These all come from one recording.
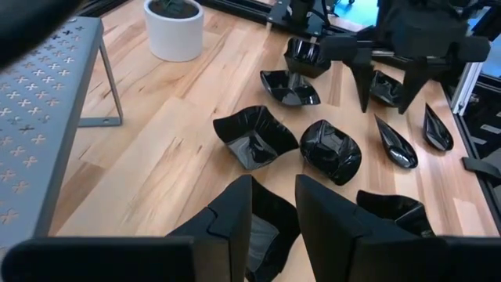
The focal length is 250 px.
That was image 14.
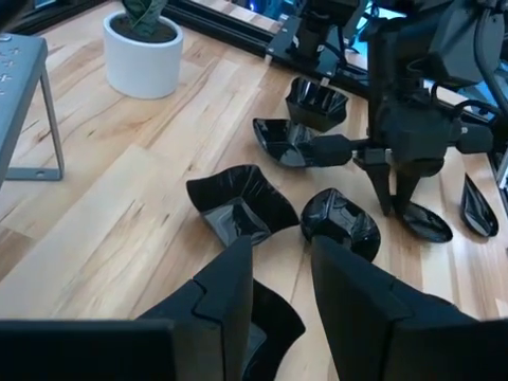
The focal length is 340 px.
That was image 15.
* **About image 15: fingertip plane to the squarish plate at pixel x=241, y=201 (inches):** 9.3
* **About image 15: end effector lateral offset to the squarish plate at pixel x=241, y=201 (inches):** left: 0.9
